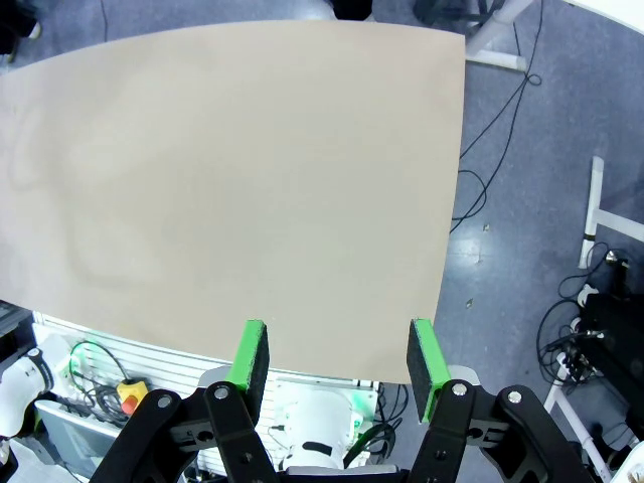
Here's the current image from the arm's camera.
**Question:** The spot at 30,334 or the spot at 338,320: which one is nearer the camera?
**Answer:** The spot at 338,320.

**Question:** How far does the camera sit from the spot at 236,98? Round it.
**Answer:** Around 54 centimeters.

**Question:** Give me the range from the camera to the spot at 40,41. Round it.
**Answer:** Around 138 centimeters.

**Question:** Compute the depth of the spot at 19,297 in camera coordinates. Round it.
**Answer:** Around 70 centimeters.

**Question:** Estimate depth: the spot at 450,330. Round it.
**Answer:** Around 155 centimeters.

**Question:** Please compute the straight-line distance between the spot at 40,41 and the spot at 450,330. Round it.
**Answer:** Around 271 centimeters.

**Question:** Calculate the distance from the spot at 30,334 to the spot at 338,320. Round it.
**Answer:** Around 248 centimeters.

